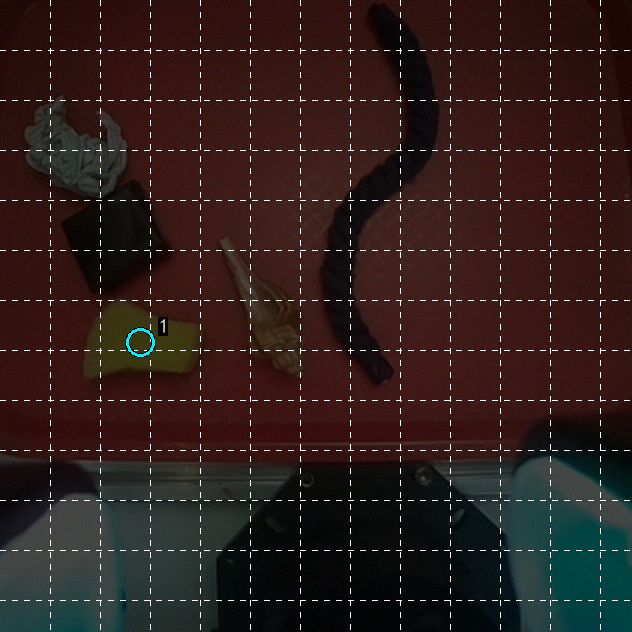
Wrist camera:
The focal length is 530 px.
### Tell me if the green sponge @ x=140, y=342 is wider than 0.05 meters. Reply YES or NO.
NO.

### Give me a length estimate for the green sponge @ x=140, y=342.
0.058 meters, roughly.

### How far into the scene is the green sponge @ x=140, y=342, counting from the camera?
It's about 0.259 meters away.

